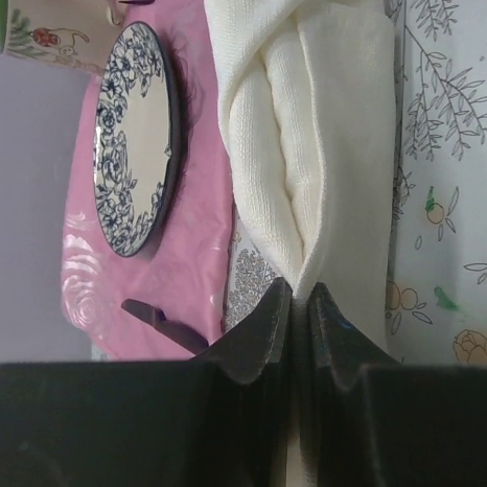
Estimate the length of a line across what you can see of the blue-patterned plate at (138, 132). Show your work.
Physical size ≈ 20.4 cm
Edges: (131, 255), (144, 23)
Size in pixels = √((144 - 131)² + (255 - 23)²) = 232 px
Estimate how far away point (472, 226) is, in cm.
15.8
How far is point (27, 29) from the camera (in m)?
0.402
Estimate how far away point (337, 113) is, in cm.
14.7
